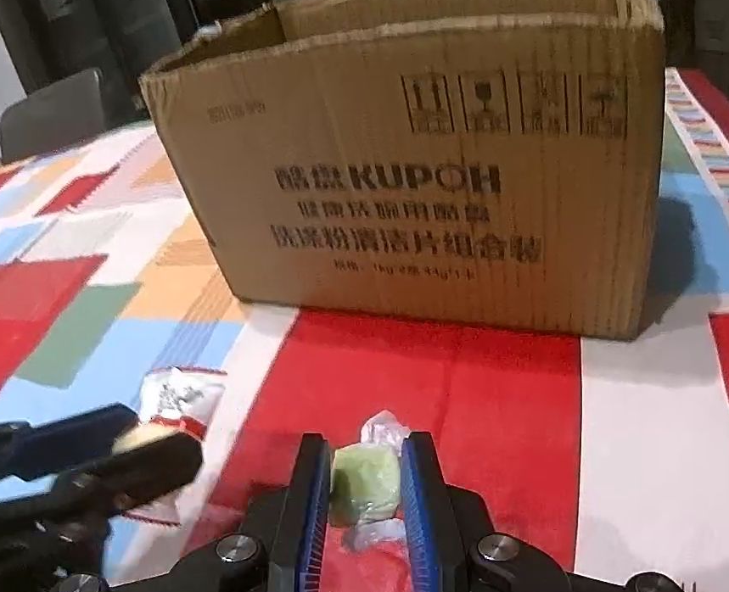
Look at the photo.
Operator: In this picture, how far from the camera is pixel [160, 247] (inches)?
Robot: Maybe 16 in.
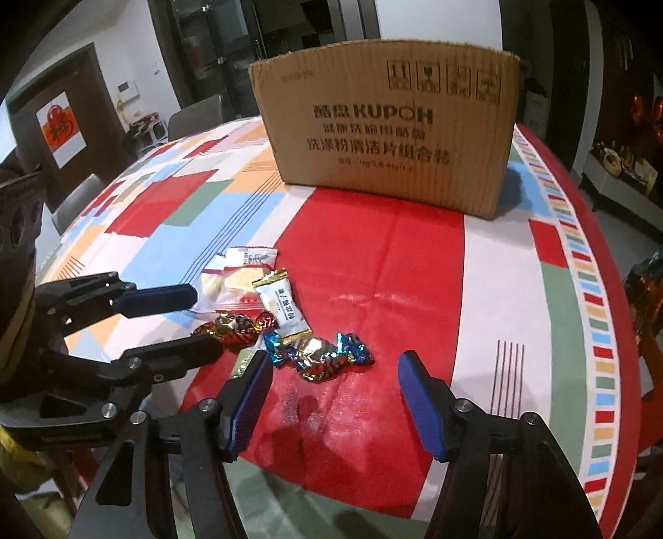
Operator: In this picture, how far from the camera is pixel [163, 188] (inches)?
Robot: Maybe 16 in.
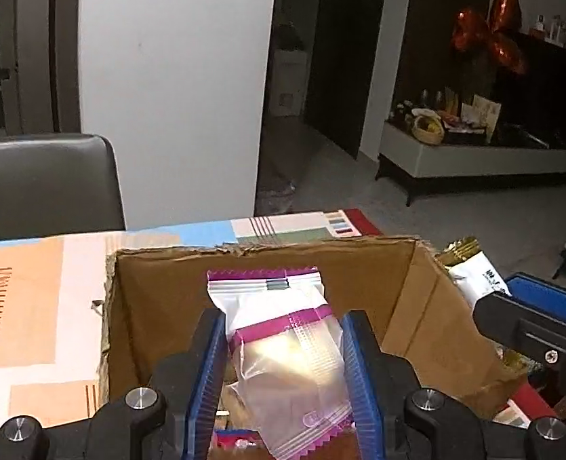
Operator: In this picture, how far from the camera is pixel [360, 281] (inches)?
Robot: Maybe 13 in.
